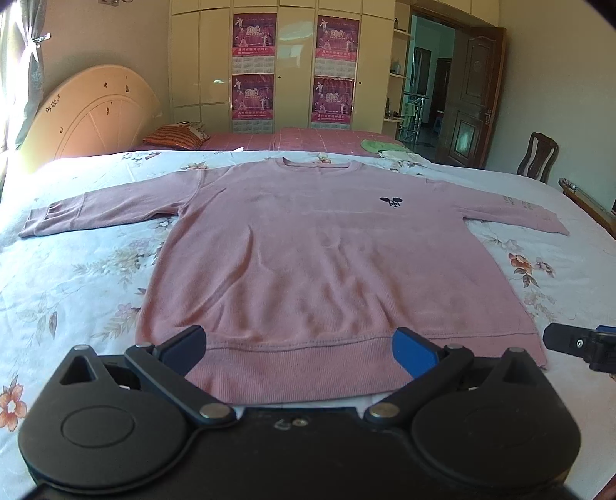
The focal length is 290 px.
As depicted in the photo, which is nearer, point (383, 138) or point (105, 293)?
point (105, 293)

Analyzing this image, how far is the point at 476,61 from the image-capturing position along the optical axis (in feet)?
7.307

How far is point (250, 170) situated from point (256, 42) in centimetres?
225.6

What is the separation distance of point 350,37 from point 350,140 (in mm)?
1236

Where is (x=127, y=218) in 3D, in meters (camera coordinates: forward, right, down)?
(0.424, -0.296, -0.074)

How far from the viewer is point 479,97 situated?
7.830ft

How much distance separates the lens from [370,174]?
617 millimetres

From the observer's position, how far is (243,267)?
0.343 metres

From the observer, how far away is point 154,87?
1851 millimetres

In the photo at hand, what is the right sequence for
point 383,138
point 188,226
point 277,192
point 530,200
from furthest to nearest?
point 383,138 > point 530,200 > point 277,192 > point 188,226

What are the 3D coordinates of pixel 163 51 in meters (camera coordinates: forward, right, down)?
(1.802, -1.210, -1.848)

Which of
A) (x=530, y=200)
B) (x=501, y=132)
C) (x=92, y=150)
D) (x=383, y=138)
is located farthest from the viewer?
(x=501, y=132)

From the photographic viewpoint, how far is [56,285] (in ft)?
0.944

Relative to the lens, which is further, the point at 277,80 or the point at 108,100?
the point at 277,80

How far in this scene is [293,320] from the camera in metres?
0.282

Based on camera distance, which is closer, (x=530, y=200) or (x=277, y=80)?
(x=530, y=200)

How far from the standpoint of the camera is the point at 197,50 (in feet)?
6.404

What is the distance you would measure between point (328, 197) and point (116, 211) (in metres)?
0.391

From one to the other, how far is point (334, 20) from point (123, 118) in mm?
1972

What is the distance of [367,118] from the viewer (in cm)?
253.1

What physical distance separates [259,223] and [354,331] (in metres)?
0.229

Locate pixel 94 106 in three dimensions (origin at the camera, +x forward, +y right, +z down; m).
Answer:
(1.046, -1.082, -0.816)

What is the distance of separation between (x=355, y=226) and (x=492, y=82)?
3.192 metres
